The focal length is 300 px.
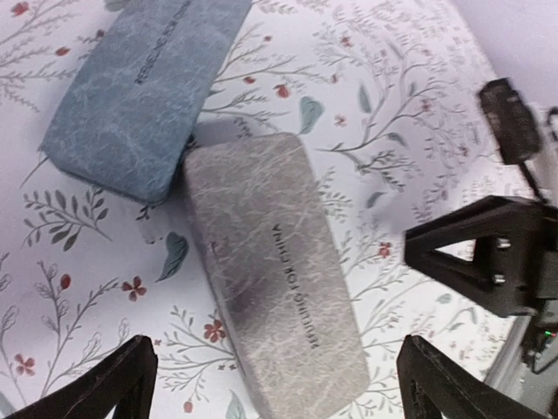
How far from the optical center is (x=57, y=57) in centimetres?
13.5

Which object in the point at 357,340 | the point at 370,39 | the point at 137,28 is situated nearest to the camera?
the point at 137,28

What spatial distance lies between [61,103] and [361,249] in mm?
201

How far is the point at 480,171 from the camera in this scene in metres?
0.300

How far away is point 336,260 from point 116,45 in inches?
6.29

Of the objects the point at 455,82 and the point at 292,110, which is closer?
the point at 292,110

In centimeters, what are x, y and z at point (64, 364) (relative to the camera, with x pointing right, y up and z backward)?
(-11.3, -8.5, -11.5)

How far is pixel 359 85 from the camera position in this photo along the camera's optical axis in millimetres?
230

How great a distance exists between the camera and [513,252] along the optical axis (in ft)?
0.421

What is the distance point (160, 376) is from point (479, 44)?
26.56 inches

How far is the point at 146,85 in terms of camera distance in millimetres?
124

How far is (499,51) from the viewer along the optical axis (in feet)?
1.320

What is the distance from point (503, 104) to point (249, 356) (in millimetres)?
196

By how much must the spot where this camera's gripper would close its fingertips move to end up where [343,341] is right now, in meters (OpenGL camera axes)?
(0.036, -0.022, -0.052)

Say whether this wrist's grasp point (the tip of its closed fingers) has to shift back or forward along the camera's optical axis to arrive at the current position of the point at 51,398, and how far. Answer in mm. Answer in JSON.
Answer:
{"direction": "back", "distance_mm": 46}

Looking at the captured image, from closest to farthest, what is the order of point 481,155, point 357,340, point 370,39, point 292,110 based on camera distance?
1. point 357,340
2. point 292,110
3. point 370,39
4. point 481,155

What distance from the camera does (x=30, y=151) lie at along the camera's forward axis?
12.4cm

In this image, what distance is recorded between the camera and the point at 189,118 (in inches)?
5.15

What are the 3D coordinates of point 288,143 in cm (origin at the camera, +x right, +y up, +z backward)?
(0.6, 3.2, -15.1)

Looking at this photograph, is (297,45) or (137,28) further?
(297,45)

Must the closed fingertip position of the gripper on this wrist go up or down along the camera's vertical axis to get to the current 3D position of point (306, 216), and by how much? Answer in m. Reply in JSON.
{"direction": "up", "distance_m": 0.046}

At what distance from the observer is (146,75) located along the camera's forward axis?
124mm

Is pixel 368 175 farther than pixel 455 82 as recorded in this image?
No

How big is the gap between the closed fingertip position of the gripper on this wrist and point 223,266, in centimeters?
4.8

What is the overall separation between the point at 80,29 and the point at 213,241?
16.7 cm

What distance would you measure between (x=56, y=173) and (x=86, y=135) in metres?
0.044

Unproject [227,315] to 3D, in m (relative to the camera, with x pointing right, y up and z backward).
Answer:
(-0.022, -0.051, -0.131)
